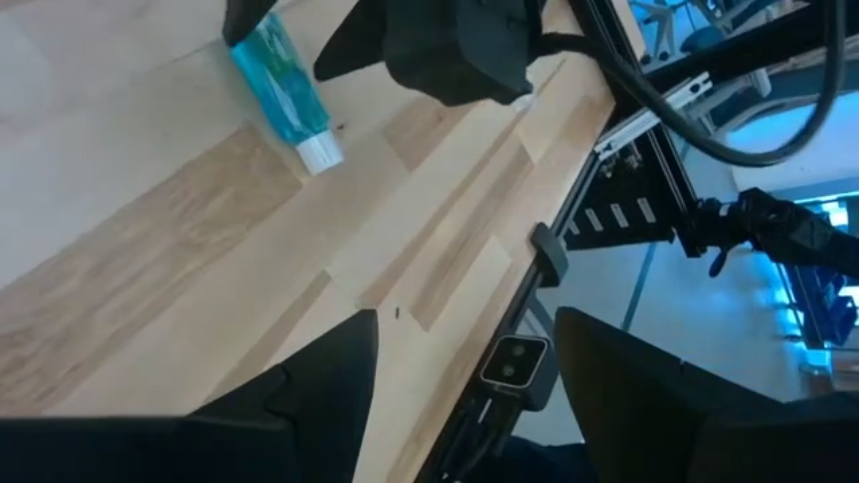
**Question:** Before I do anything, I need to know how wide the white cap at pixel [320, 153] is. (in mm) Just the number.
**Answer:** 22

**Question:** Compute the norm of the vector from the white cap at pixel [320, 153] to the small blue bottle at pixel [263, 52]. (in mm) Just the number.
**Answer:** 60

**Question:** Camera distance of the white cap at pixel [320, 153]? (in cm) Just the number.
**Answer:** 25.0

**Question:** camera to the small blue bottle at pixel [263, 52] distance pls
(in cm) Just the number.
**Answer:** 23.4

